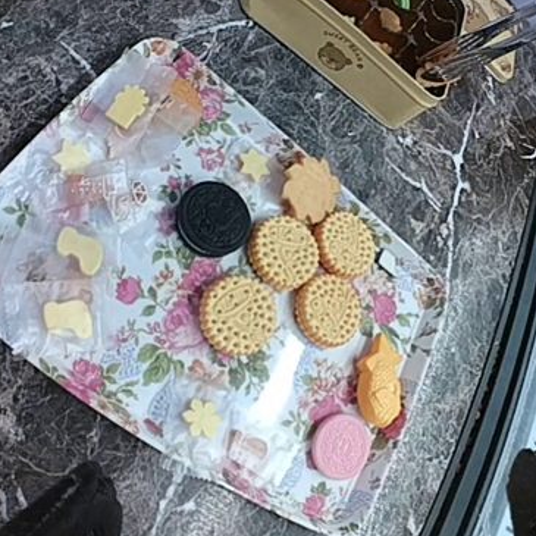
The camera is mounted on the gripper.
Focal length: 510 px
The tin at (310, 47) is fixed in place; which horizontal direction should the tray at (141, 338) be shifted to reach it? right
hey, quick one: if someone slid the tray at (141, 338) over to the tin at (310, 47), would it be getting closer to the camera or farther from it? farther
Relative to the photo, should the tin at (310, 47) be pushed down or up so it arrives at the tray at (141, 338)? down
